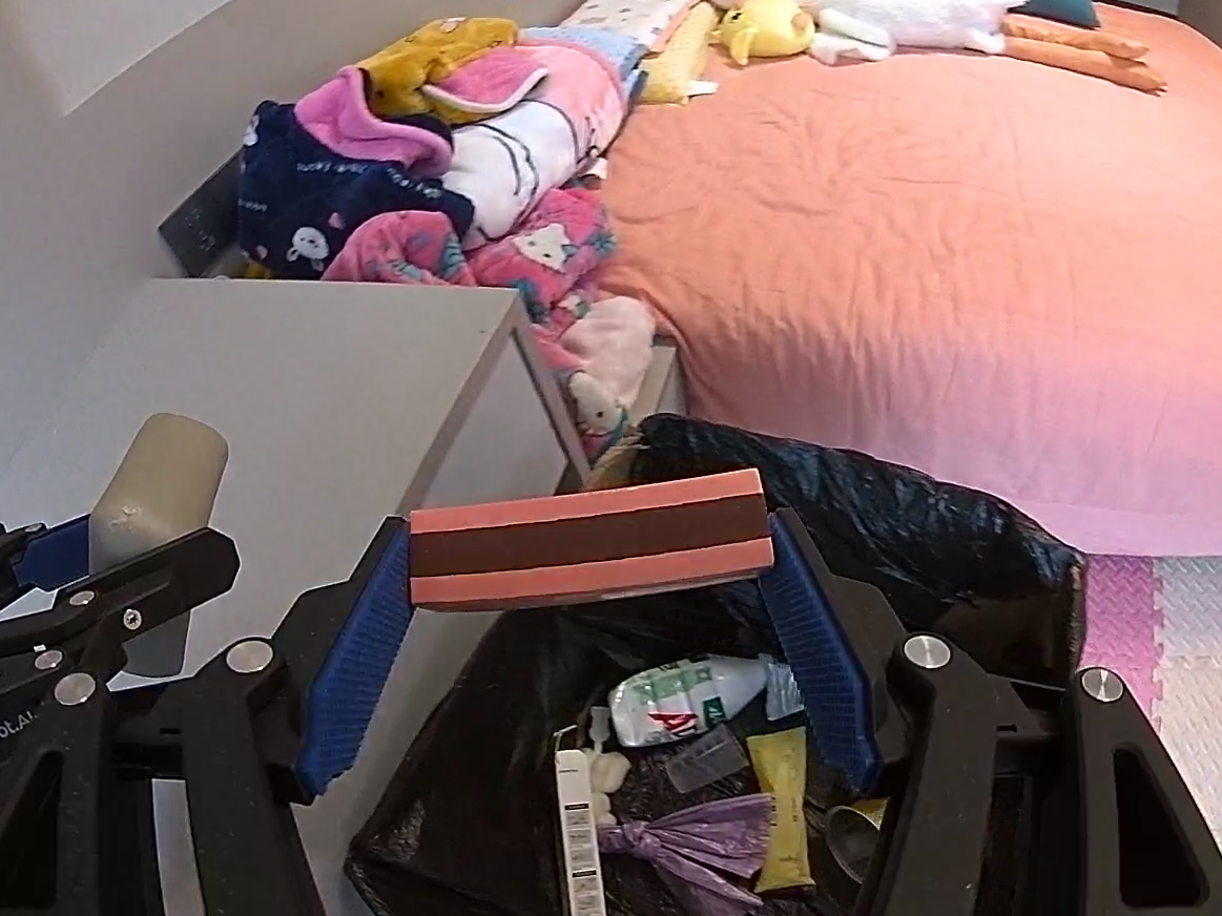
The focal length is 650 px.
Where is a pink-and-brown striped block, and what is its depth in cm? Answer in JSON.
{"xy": [702, 531], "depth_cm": 10.6}
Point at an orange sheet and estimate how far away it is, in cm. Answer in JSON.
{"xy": [1111, 308], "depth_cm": 61.7}
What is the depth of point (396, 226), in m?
0.569
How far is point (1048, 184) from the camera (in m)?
0.783
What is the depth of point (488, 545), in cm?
10.9
